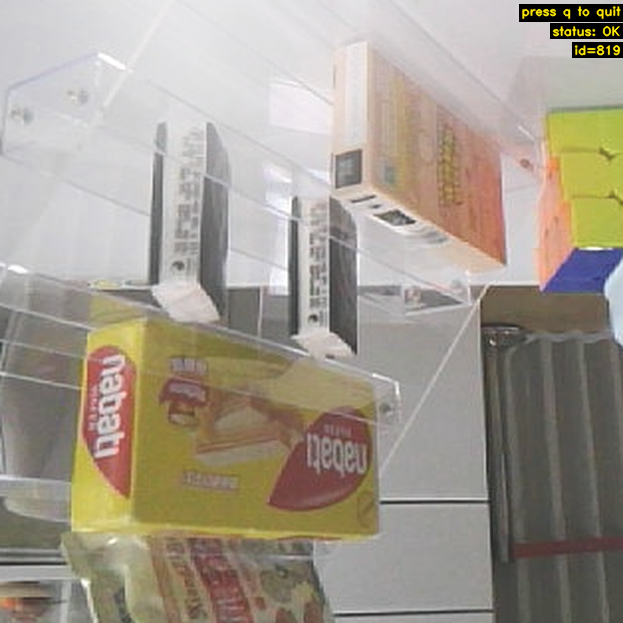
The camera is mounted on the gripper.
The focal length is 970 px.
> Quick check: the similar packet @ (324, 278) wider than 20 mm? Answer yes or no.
yes
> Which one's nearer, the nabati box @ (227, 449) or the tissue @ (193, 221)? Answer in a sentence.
Between the nabati box @ (227, 449) and the tissue @ (193, 221), the one more in the foreground is the tissue.
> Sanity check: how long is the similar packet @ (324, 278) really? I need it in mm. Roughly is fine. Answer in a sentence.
The object referred to as the similar packet @ (324, 278) is roughly 79 mm long.
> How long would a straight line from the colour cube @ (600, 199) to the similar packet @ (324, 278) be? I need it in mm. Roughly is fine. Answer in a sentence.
The similar packet @ (324, 278) lies at a distance from the colour cube @ (600, 199) of about 169 mm.
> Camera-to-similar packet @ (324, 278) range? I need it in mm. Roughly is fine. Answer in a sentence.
Along the camera's viewing axis, the similar packet @ (324, 278) is 486 mm out.
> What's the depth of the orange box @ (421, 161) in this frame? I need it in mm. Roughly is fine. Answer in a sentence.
The orange box @ (421, 161) lies at roughly 517 mm from the camera.
